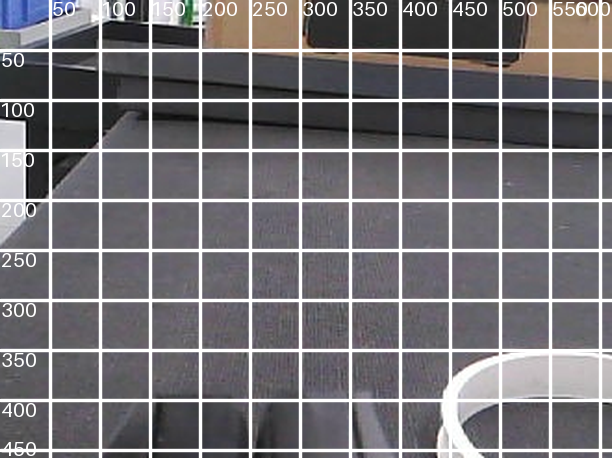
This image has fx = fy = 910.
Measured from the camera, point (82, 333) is fifty-one centimetres away.
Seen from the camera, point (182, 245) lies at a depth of sixty-five centimetres.
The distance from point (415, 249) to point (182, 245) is seventeen centimetres.
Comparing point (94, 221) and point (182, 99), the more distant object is point (182, 99).
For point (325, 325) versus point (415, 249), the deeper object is point (415, 249).
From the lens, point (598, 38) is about one hundred one centimetres away.
